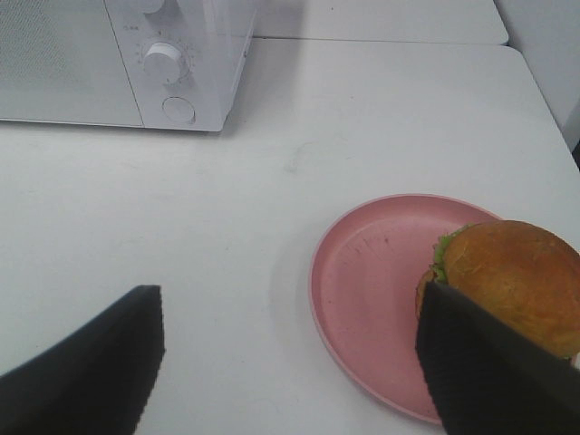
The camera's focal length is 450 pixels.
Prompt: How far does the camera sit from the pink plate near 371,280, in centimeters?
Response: 40.8 centimeters

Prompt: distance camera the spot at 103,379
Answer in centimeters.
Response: 8.6 centimeters

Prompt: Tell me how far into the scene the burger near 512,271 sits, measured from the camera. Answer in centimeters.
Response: 29.8 centimeters

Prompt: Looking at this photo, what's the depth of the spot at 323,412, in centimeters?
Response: 33.6 centimeters

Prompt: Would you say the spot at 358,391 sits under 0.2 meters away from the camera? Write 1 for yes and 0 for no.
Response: 0

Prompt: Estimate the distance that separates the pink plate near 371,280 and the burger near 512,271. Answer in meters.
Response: 0.134 meters

